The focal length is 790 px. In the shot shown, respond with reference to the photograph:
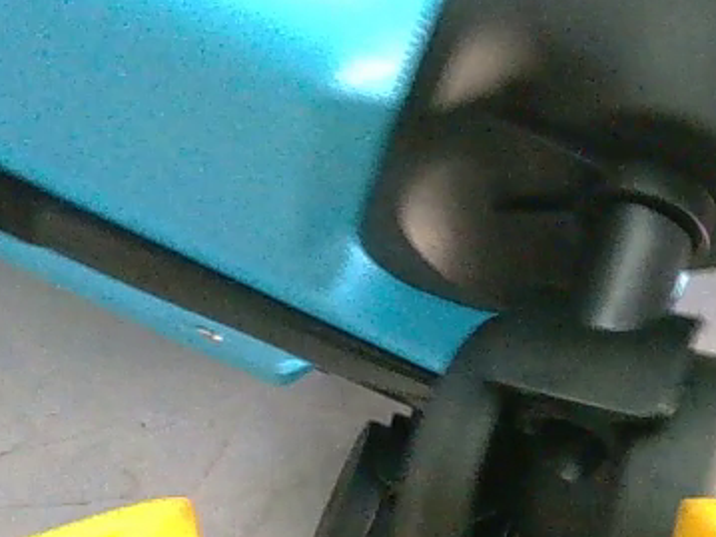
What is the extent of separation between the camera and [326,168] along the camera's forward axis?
13.0 centimetres

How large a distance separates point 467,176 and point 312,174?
0.027 metres

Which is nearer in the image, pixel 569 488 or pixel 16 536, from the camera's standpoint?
pixel 569 488

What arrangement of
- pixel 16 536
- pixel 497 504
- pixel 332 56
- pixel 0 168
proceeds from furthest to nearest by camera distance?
pixel 16 536, pixel 0 168, pixel 497 504, pixel 332 56

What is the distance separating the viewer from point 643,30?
116 mm

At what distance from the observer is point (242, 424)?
308mm

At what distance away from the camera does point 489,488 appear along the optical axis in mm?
127

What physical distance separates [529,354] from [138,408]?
0.714 ft

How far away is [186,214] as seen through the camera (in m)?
0.163

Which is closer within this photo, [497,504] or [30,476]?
[497,504]

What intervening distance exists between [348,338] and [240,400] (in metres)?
0.132

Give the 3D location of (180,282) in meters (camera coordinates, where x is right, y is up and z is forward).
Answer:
(-0.041, -0.003, 0.187)

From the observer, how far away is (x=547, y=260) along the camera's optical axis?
0.486 ft

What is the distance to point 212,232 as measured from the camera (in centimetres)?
16.6

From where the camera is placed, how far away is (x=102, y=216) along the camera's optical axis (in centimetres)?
18.3

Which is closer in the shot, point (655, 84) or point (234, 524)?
point (655, 84)

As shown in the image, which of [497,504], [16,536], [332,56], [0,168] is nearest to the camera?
[332,56]

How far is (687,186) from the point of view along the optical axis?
126mm

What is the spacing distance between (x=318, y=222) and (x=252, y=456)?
0.589 feet

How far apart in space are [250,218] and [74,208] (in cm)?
5.4

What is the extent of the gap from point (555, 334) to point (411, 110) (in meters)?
0.042

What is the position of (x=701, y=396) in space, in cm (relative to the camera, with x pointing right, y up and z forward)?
(5.1, -1.9, 11.3)

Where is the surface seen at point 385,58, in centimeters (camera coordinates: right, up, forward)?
(0.4, 3.0, 11.1)
